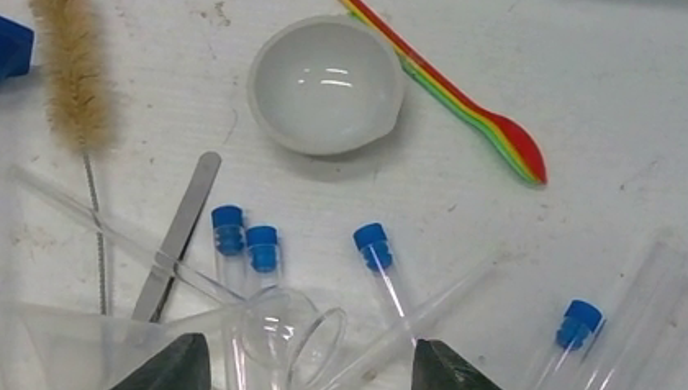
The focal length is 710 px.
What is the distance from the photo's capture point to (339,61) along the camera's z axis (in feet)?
1.024

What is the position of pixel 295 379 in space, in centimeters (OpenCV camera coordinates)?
(-1.9, 7.2, 27.1)

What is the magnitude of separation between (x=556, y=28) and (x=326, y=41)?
0.106m

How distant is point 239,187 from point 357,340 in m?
0.084

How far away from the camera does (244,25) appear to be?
343 mm

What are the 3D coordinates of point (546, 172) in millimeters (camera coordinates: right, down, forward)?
(85, -9, 304)

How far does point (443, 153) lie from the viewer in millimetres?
310

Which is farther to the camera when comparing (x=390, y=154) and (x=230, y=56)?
(x=230, y=56)

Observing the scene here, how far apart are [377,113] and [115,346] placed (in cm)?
14.4

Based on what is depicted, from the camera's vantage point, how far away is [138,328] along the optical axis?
0.927ft

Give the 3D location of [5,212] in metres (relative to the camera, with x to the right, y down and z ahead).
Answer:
(-0.149, 0.008, 0.308)

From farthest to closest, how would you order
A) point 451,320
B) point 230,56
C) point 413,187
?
point 230,56
point 413,187
point 451,320

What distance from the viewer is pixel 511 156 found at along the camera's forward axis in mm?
296

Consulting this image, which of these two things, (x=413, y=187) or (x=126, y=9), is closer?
(x=413, y=187)

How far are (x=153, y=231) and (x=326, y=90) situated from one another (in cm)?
9.5

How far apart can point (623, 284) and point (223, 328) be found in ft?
0.523

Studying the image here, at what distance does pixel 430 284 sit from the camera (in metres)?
0.286

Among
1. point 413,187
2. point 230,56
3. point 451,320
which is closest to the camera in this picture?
point 451,320

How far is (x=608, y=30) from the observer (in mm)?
332

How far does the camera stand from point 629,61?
1.063 ft

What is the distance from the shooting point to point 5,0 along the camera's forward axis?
0.358m

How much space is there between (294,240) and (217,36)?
0.362 ft

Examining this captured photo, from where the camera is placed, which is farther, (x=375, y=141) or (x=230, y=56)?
(x=230, y=56)
